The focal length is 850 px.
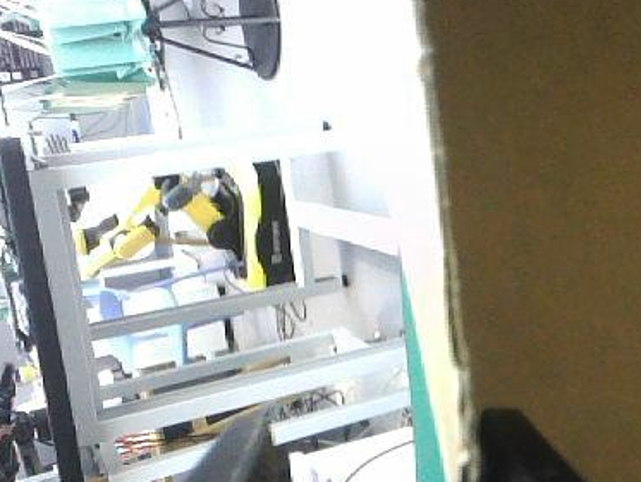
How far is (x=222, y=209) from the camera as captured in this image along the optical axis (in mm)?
4647

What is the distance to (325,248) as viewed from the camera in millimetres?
2161

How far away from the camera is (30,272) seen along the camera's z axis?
7.276 ft

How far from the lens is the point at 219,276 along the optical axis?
4663 mm

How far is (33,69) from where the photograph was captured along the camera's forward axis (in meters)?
4.73

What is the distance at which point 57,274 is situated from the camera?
2254 mm

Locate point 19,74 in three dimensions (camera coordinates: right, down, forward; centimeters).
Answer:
(-161.5, -89.5, 472.6)

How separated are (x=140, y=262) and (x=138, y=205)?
0.31 metres

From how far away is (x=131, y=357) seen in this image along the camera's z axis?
3.61 m

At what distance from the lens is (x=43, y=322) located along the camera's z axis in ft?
7.28

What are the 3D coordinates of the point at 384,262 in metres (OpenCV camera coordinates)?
(0.138, 0.047, 1.834)

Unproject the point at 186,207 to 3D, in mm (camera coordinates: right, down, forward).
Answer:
(-722, -181, 4643)

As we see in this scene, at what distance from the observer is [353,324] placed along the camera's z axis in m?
2.08

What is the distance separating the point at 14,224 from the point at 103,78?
6.417ft
